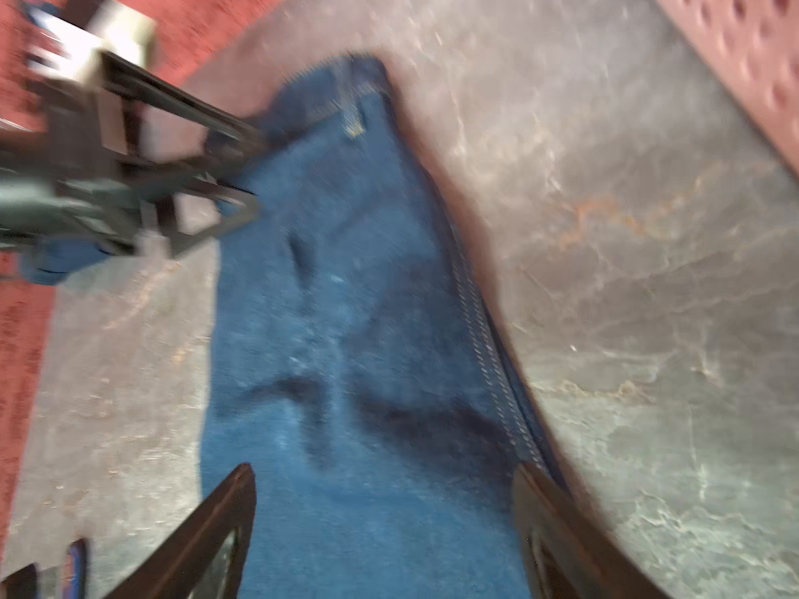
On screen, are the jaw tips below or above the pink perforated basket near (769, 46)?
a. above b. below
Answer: b
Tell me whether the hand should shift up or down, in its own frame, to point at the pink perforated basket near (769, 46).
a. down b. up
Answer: b
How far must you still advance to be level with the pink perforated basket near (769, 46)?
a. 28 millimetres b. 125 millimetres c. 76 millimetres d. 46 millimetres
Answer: c
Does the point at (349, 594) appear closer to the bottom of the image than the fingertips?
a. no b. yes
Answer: b
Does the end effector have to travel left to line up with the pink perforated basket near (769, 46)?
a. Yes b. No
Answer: b
